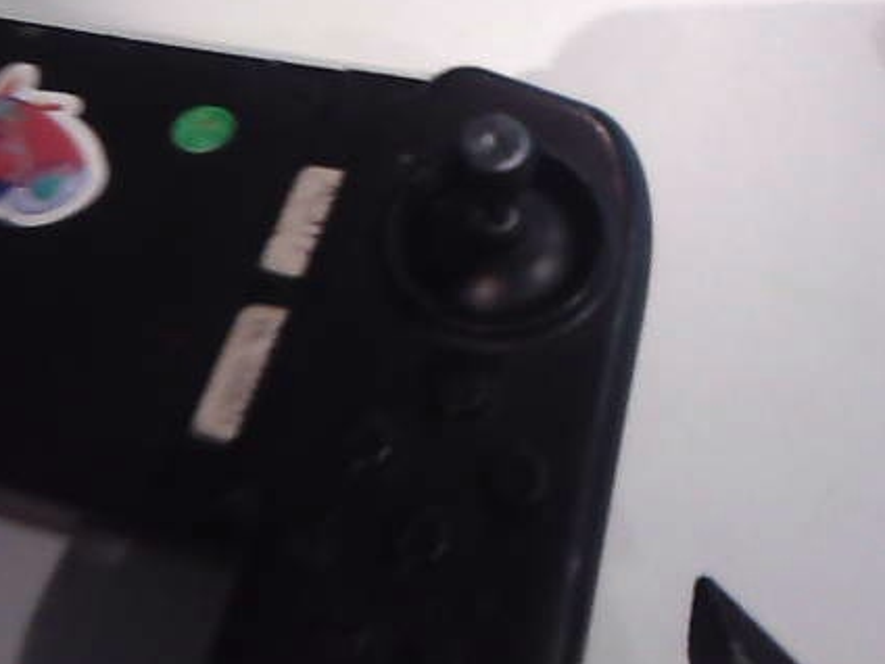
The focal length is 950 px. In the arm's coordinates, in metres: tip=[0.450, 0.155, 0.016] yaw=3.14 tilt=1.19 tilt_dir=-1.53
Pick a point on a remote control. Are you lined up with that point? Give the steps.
Remote control: pixel (301, 316)
Going straight down, the gripper lands at: (331, 610)
Error right in the image ≈ -0.007 m
Error up in the image ≈ 0.038 m
Image right, in the arm's axes = (cos(yaw), sin(yaw)) = (cos(3.14), sin(3.14)) = (-1.000, 0.002)
Image up, in the arm's axes = (-sin(yaw), cos(yaw)) = (-0.002, -1.000)
Move = error right × image right + error up × image up = -0.007 × (-1.000, 0.002) + 0.038 × (-0.002, -1.000) = (0.007, -0.038) m
Target = tip + move = (0.450, 0.155) + (0.007, -0.038) = (0.457, 0.117) m
Length of the move = √(0.007² + (-0.038)²) = 0.039 m
Lined up (within 0.02 m)? 0.039 ≥ 0.02, so no
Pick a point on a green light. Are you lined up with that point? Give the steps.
Green light: pixel (205, 128)
Going straight down, the gripper lands at: (331, 610)
Error right in the image ≈ -0.026 m
Error up in the image ≈ 0.074 m
Image right, in the arm's axes = (cos(yaw), sin(yaw)) = (cos(3.14), sin(3.14)) = (-1.000, 0.002)
Image up, in the arm's axes = (-sin(yaw), cos(yaw)) = (-0.002, -1.000)
Move = error right × image right + error up × image up = -0.026 × (-1.000, 0.002) + 0.074 × (-0.002, -1.000) = (0.026, -0.074) m
Target = tip + move = (0.450, 0.155) + (0.026, -0.074) = (0.476, 0.081) m
Length of the move = √(0.026² + (-0.074)²) = 0.078 m
Lined up (within 0.02 m)? 0.078 ≥ 0.02, so no
